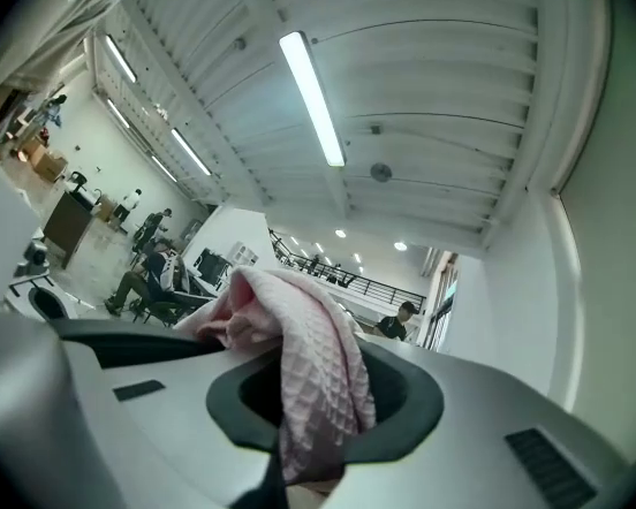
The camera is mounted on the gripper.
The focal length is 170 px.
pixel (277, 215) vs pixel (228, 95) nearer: pixel (228, 95)
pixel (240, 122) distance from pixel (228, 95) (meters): 0.43
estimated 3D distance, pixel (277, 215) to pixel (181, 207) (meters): 3.87
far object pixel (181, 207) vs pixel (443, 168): pixel (181, 207)
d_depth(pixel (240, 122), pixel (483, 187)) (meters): 0.79
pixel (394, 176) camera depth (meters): 1.75
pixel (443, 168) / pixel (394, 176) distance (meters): 0.54
